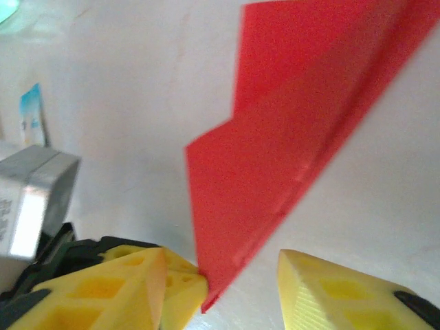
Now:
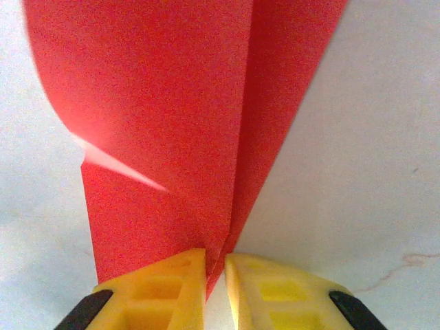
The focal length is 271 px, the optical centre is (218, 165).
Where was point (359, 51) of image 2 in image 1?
out of view
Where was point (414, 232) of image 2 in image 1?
out of view
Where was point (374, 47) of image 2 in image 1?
out of view
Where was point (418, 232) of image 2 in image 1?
out of view
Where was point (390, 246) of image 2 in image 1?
out of view
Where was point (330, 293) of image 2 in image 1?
on the gripper
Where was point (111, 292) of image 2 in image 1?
on the gripper
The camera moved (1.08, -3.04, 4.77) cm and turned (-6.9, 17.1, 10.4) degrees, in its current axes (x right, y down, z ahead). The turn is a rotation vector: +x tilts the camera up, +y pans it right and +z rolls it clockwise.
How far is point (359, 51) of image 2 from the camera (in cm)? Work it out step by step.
In image 1: out of view, so can't triangulate
Estimated depth ~ 5.4 cm
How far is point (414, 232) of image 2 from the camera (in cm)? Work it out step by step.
In image 1: out of view, so can't triangulate
Estimated depth ~ 6.3 cm
